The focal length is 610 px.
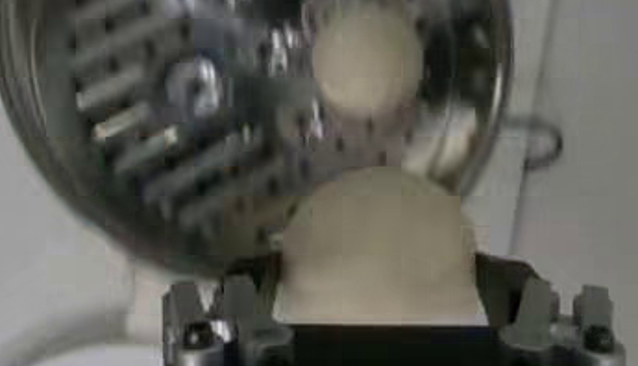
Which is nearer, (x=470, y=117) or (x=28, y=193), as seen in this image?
(x=470, y=117)

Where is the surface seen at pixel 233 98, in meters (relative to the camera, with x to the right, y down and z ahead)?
(-0.056, -0.056, 0.399)

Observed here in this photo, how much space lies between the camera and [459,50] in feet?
1.327

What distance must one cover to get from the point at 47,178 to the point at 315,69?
17.4 centimetres

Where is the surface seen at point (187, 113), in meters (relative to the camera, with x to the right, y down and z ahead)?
(-0.084, -0.045, 0.392)

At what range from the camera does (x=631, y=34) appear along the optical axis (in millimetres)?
642

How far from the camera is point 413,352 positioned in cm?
15.7

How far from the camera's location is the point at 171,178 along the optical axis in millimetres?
390

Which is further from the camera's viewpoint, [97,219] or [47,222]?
[47,222]

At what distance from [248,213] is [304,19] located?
0.445 ft

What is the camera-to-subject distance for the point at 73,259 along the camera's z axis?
51.0 centimetres

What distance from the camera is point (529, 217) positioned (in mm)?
607

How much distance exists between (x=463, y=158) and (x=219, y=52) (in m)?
0.172

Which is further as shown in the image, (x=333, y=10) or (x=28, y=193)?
(x=28, y=193)

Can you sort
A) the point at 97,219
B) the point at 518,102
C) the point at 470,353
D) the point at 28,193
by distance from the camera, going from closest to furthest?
the point at 470,353 → the point at 97,219 → the point at 28,193 → the point at 518,102

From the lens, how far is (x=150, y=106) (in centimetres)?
38.6

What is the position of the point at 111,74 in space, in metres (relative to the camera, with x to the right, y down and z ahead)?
(-0.129, -0.068, 0.381)

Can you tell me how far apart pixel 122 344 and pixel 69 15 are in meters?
0.267

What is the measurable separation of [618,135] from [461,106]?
328 millimetres

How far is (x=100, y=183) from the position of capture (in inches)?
14.73

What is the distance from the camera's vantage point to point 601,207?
628 mm

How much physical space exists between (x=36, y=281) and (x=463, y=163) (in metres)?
0.353

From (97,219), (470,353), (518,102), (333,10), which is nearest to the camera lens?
(470,353)
